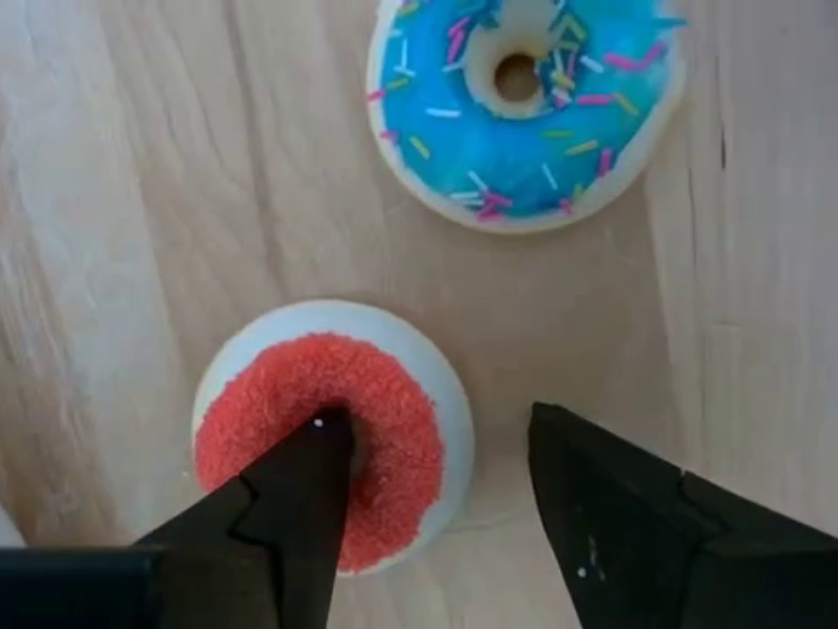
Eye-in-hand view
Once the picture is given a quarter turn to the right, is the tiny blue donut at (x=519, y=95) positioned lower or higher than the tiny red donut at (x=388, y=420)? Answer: Lower.
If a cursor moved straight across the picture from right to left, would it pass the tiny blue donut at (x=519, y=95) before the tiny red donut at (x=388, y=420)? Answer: Yes.
